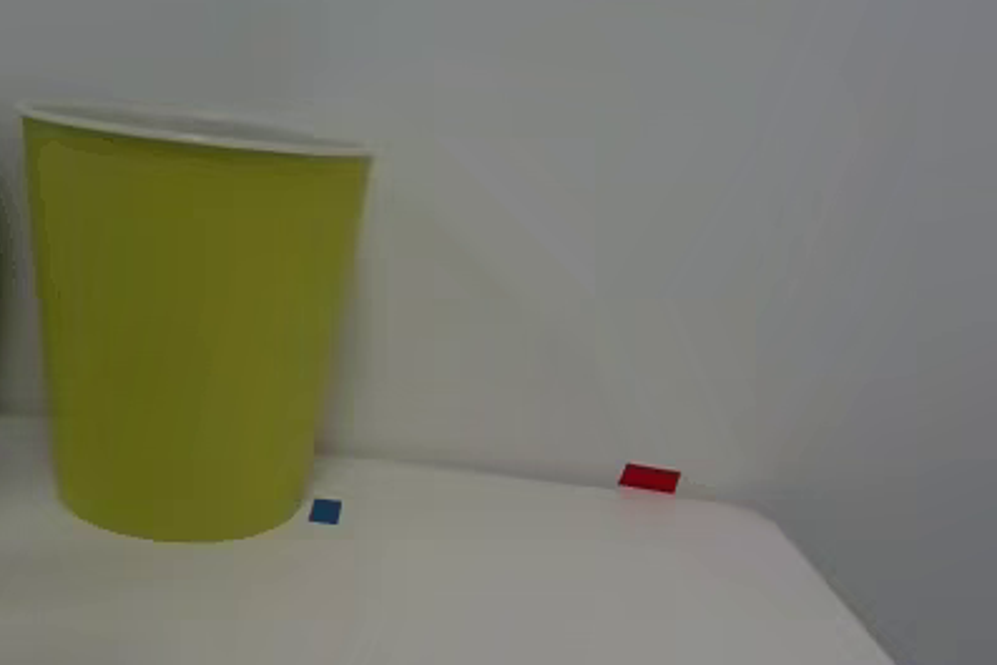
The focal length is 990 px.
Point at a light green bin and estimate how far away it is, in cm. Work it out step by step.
Position in the image: (192, 317)
Endpoints: (40, 311), (329, 349)
Apparent size = sqrt((329 - 40)**2 + (349 - 311)**2) = 291 px
Physical size ~ 16.6 cm
Depth = focal length * physical size / apparent size = 990 * 16.6 / 291 = 56.5 cm
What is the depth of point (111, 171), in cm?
48.3
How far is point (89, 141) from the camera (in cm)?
47.9
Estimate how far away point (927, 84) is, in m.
0.633
